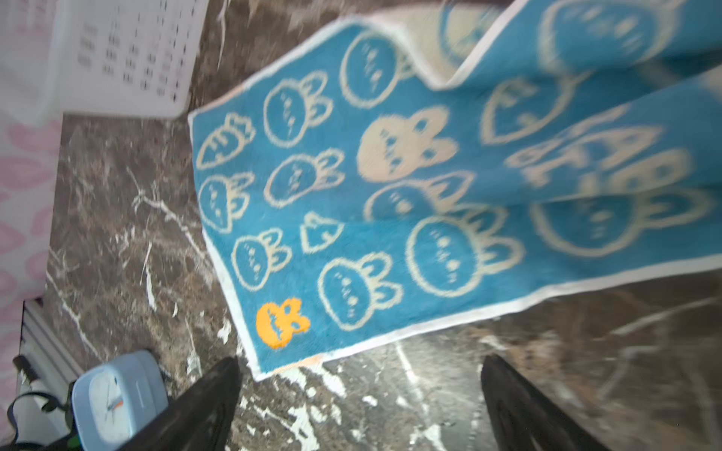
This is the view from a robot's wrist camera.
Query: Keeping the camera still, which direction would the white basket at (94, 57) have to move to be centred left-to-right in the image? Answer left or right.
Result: right
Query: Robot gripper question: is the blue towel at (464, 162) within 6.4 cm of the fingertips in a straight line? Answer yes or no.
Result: no
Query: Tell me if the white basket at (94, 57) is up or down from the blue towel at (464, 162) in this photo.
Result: up
